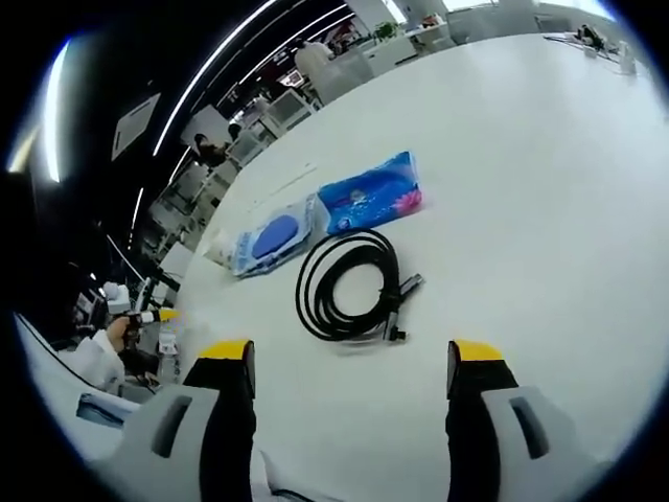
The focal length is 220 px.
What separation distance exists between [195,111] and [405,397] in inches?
231.97

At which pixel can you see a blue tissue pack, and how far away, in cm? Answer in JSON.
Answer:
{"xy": [372, 195], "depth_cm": 27.6}

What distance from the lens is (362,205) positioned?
27.8 cm

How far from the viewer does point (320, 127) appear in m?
0.668

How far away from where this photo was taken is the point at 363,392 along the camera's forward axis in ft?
0.511

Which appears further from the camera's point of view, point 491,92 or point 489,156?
point 491,92

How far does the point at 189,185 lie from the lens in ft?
13.830

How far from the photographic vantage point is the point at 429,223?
21.6 cm

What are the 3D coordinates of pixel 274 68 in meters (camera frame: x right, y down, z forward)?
(-1.086, -2.656, 2.419)

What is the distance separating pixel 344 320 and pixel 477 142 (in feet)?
0.900

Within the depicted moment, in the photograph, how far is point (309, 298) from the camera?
25.5 centimetres

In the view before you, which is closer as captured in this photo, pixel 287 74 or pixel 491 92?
pixel 491 92

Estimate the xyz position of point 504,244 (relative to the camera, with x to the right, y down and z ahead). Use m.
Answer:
(0.136, 0.000, 0.155)

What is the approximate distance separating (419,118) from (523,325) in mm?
371

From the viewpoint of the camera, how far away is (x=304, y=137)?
70.3cm

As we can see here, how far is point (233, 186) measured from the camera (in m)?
1.029

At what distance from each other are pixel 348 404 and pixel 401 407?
49mm

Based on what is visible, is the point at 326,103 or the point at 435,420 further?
the point at 326,103

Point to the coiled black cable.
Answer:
(351, 283)
